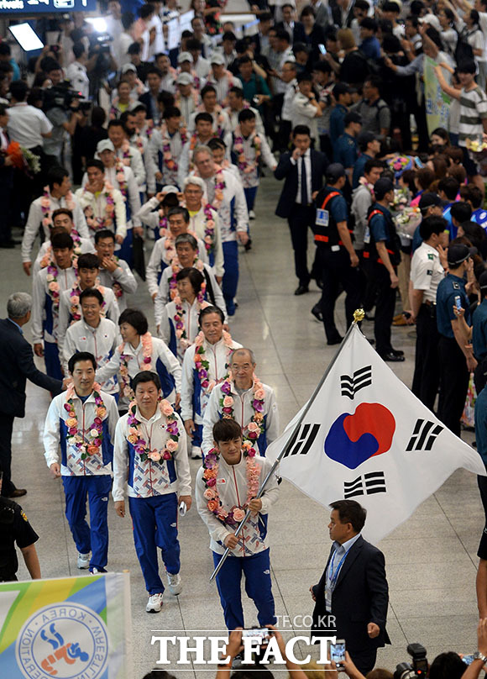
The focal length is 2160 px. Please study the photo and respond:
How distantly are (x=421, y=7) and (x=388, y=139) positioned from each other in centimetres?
555

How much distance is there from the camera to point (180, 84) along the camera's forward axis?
1248 inches

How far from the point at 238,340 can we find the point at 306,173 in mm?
2393

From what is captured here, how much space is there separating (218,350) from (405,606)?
3.31m

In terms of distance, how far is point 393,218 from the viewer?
2362 cm

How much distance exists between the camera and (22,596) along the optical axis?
31.6 ft

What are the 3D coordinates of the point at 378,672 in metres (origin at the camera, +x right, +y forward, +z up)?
(0.57, 9.20, -1.42)

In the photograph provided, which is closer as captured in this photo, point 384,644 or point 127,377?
point 384,644

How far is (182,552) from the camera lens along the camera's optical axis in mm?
16250

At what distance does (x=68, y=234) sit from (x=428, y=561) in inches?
235

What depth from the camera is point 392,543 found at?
1620cm

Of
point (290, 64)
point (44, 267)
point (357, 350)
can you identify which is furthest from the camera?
point (290, 64)

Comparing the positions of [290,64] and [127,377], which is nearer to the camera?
[127,377]

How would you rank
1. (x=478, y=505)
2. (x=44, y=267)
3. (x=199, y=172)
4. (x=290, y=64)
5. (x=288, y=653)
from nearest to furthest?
(x=288, y=653) → (x=478, y=505) → (x=44, y=267) → (x=199, y=172) → (x=290, y=64)

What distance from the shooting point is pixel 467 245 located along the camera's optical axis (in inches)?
734

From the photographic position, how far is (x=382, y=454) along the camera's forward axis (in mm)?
12742

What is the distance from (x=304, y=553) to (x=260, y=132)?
14.0 metres

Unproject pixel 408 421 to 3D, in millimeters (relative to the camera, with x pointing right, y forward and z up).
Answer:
(969, 12680, -481)

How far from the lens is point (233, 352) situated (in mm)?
15078

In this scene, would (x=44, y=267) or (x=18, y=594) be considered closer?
(x=18, y=594)

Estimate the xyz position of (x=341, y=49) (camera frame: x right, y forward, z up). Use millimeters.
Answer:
(1622, 35812, 4810)

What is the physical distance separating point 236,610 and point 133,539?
2172 mm

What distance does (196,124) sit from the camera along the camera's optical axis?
26.7 m
